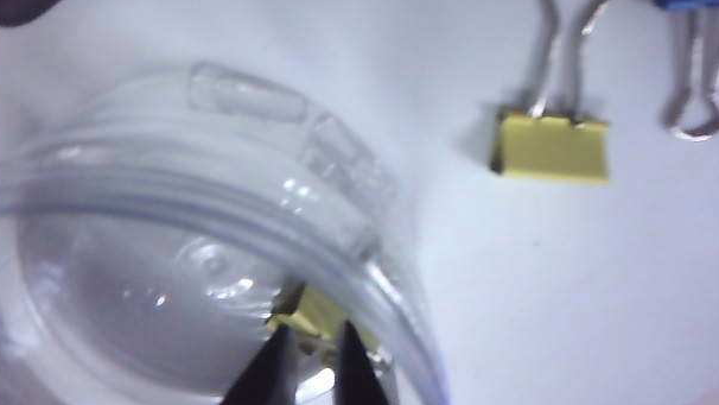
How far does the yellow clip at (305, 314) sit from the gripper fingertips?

4.4 centimetres

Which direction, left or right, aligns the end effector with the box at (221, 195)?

Left

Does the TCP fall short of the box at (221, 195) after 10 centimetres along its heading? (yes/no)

No

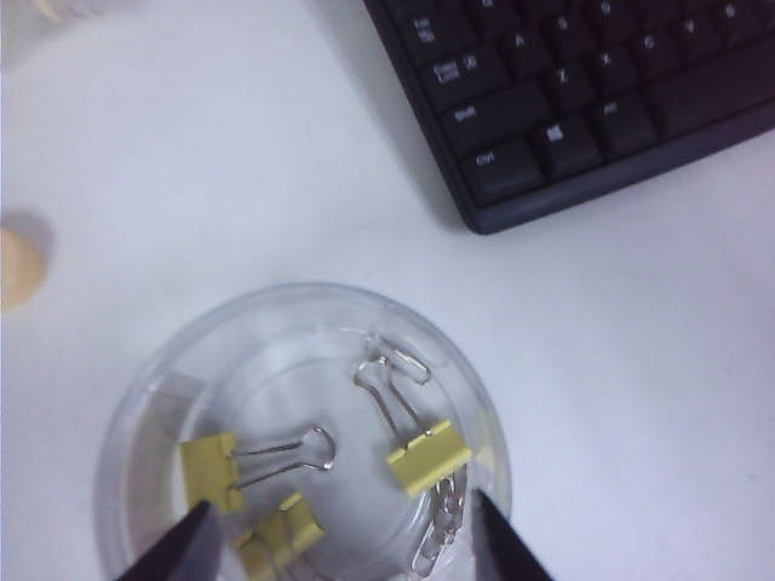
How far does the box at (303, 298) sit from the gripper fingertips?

12.1 centimetres

